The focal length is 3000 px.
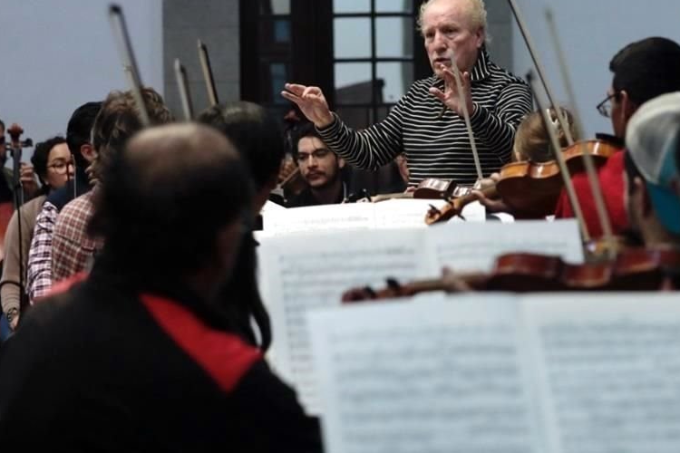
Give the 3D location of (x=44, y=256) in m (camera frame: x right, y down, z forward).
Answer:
(-0.70, 0.07, 7.13)

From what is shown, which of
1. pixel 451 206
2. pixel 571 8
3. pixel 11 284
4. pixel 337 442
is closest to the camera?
pixel 337 442

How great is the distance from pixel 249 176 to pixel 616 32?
10658 mm

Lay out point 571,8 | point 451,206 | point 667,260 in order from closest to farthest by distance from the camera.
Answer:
point 667,260 < point 451,206 < point 571,8

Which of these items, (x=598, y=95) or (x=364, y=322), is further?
(x=598, y=95)

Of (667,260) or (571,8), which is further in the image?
(571,8)

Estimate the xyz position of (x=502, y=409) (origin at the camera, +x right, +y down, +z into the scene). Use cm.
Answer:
(14, 16, 260)

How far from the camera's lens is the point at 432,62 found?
7.20 metres

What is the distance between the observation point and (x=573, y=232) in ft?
13.6

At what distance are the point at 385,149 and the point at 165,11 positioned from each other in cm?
710

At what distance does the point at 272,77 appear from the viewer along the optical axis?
15.0 metres

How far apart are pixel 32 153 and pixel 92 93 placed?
423 mm

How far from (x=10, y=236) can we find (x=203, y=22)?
192 inches

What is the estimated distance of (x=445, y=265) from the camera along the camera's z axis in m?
3.96

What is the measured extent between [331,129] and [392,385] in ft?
15.3

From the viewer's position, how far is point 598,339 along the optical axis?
2.68 m

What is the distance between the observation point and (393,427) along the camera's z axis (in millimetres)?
2571

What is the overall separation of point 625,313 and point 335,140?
454 centimetres

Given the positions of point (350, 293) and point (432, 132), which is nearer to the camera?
point (350, 293)

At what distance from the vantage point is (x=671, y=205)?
152 inches

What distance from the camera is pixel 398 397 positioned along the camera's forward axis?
259 centimetres

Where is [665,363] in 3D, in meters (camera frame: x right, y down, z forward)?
(0.30, 0.12, 2.71)

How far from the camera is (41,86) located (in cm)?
1453
